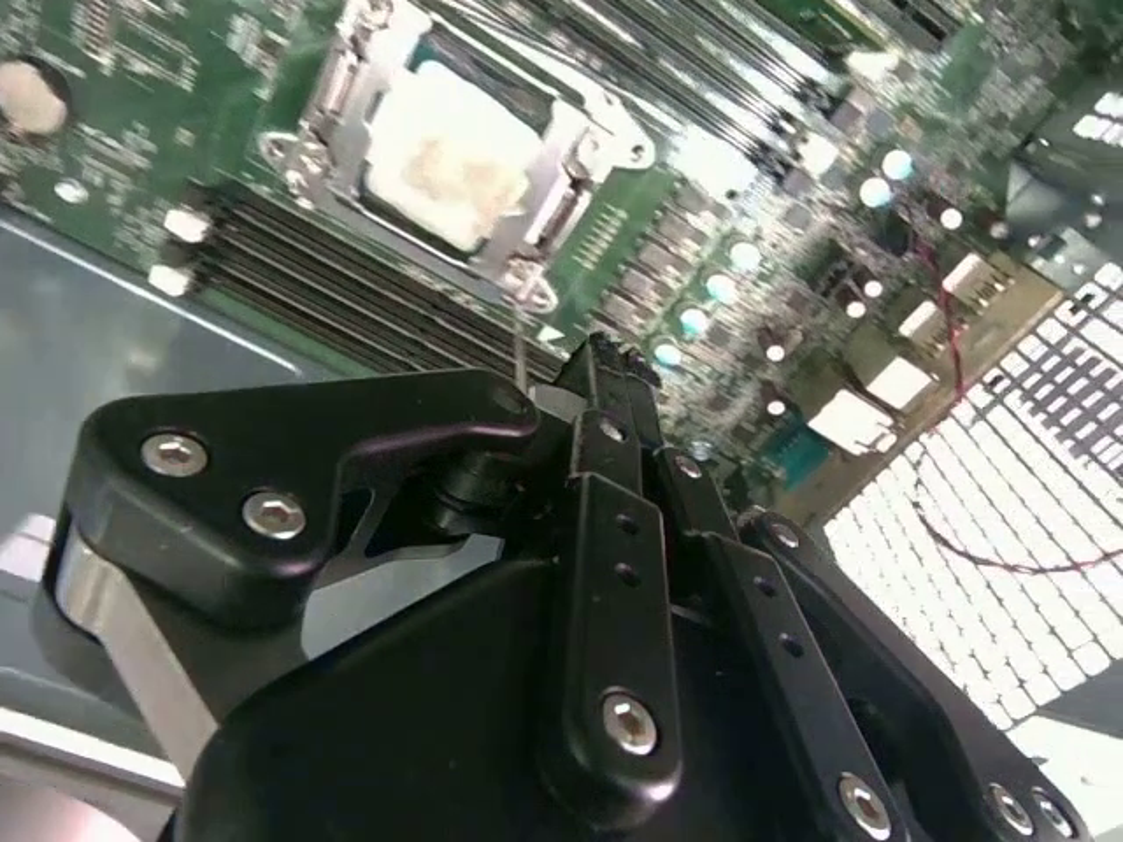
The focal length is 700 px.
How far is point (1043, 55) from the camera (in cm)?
19.0
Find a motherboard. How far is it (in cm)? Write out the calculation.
Pixel: (781, 193)
Edge pixels: (116, 261), (1109, 261)
Apparent size = 1109 - 116 = 993 px
True size: about 29.9 cm
Distance = focal length * true size / apparent size = 700 * 29.9 / 993 = 21.1 cm
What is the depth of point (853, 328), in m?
0.234
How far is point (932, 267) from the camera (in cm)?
21.4
